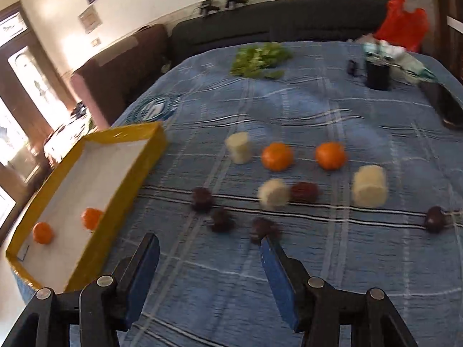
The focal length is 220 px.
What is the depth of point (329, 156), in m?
0.220
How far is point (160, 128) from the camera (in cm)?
35.6
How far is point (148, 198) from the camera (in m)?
0.301
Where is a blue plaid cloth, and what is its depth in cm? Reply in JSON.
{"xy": [211, 335], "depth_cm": 15.6}
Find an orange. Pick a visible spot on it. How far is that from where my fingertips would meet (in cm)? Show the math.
Where the fingertips would meet: at (210, 241), depth ≈ 12.9 cm
Orange: at (276, 155), depth ≈ 24.5 cm
Forward = object depth − fingertip depth = 24.5 − 12.9 = 11.6 cm
Right of the fingertips ≈ 7.7 cm
Down from the fingertips ≈ -6.5 cm
Straight-line distance = √(forward² + right² + down²) = √(11.6² + 7.7² + (-6.5)²) = 15.4 cm
